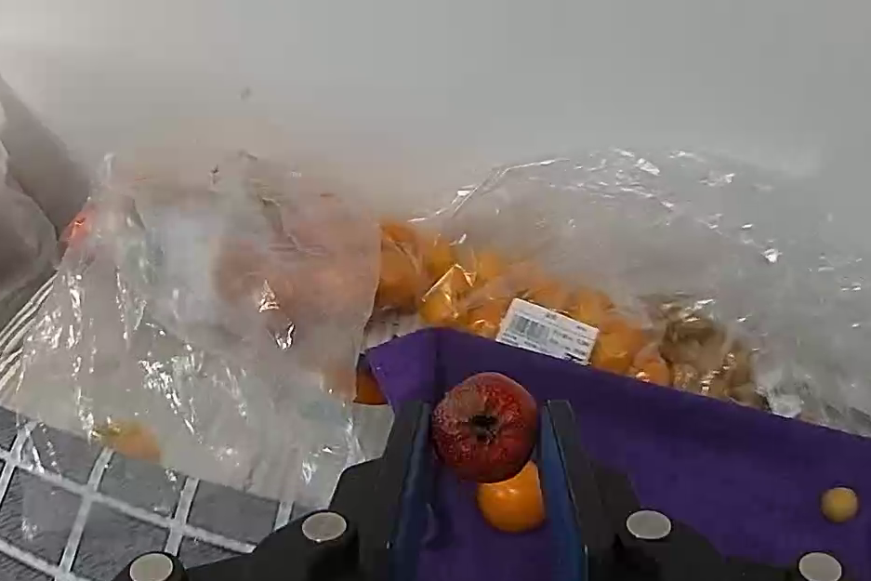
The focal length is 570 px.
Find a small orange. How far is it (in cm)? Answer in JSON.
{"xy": [513, 498], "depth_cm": 23.3}
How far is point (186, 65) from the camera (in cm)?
37.6
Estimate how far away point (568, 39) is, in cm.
37.0
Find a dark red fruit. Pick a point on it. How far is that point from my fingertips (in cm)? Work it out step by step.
Where the fingertips would meet: pixel (481, 420), depth: about 13.1 cm
Dark red fruit: pixel (485, 427), depth: about 10.9 cm
Forward = object depth - fingertip depth = 10.9 - 13.1 = -2.2 cm
Right of the fingertips: about 0.1 cm
Down from the fingertips: about -0.4 cm
Distance = sqrt(forward^2 + right^2 + down^2) = sqrt((-2.2)^2 + 0.1^2 + (-0.4)^2) = 2.2 cm
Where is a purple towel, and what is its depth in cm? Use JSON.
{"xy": [725, 482], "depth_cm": 30.3}
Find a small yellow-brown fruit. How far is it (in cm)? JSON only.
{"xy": [838, 503], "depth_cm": 28.4}
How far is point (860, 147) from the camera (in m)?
0.40
